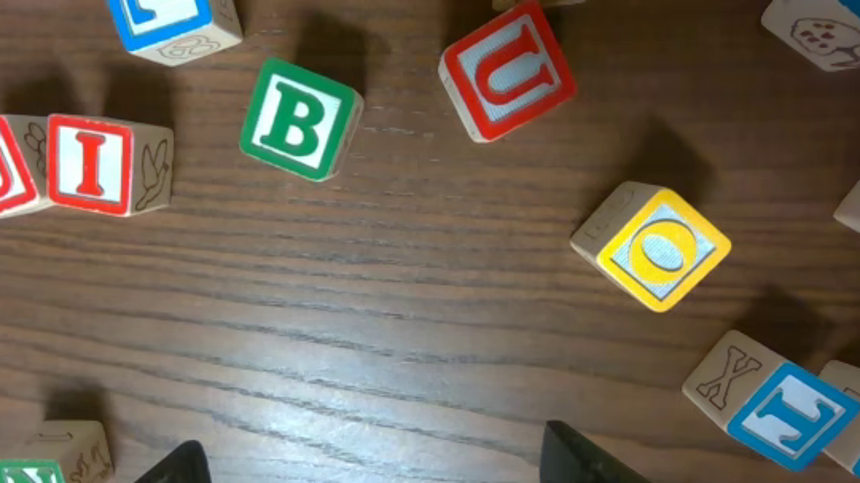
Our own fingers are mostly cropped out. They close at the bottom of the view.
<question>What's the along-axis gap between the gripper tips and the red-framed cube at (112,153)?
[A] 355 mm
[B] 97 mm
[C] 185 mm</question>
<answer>B</answer>
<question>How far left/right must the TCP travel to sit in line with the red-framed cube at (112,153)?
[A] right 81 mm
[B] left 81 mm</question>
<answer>B</answer>
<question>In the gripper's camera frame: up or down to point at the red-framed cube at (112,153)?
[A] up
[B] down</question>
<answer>A</answer>
